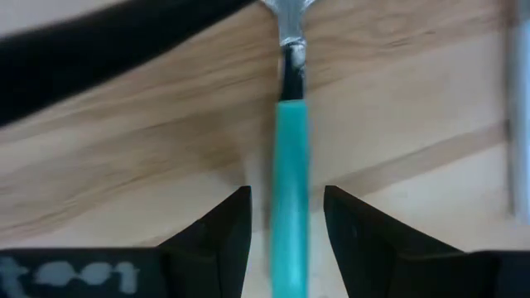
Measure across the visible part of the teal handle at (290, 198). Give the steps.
Physical span ~ 1.6 cm
Edge pixels: (273, 198), (308, 199)
Span in pixels = sqrt((308 - 273)**2 + (199 - 198)**2) = 35 px
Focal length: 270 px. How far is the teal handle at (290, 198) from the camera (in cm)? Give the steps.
Distance = focal length * physical span / span in pixels = 270 * 1.6 / 35 = 12.3 cm
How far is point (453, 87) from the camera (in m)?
0.128
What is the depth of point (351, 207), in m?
0.083
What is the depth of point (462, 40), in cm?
11.7
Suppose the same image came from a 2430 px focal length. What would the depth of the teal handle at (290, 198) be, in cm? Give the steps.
Distance = focal length * physical span / span in pixels = 2430 * 1.6 / 35 = 111.1 cm
